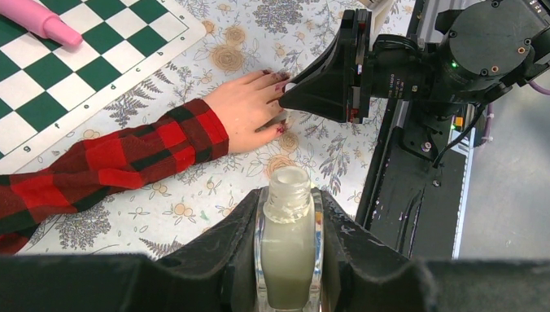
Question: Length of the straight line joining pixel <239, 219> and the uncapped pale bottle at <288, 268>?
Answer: 2.1 cm

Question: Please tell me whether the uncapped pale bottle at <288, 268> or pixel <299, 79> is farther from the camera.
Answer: pixel <299, 79>

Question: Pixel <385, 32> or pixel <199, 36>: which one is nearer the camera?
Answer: pixel <199, 36>

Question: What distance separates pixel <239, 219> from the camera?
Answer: 11.0 cm

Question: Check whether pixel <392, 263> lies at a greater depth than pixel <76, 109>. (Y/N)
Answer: N

